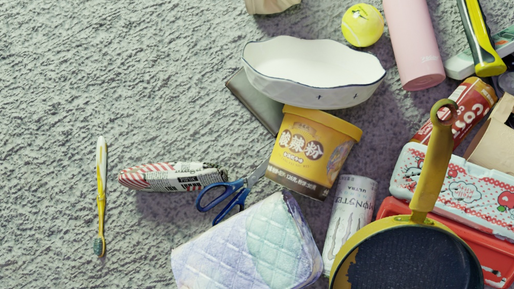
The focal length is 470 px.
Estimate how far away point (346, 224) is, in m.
0.640
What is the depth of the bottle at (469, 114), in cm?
68.8
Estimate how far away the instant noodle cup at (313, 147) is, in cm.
67.4
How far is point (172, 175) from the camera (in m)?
0.682
